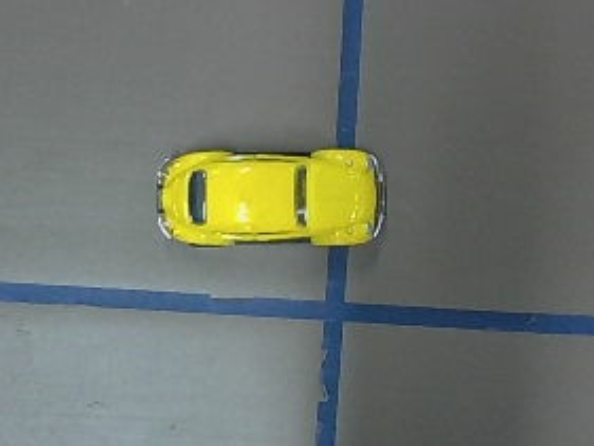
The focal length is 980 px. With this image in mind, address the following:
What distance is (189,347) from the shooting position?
0.502 m

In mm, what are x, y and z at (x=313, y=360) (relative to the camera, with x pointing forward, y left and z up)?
(502, -9, -71)

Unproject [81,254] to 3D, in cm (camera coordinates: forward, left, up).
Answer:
(50.1, 11.0, -1.6)

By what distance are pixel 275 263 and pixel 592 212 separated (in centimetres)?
16.4

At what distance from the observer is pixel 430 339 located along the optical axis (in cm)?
50.1

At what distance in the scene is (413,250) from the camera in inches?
19.72

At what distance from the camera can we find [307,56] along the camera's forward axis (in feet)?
1.637

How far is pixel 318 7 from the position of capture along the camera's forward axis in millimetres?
498

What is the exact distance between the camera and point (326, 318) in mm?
502

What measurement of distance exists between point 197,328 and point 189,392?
3.3 cm

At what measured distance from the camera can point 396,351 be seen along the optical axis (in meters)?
0.502

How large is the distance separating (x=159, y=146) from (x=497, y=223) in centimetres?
17.7

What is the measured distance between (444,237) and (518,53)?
10.1 centimetres

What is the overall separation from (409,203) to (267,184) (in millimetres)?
80

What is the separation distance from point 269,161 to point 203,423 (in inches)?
5.54

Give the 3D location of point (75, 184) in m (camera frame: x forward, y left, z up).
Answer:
(0.500, 0.113, 0.019)

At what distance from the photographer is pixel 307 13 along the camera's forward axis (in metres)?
0.498

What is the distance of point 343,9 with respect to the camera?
0.498 m
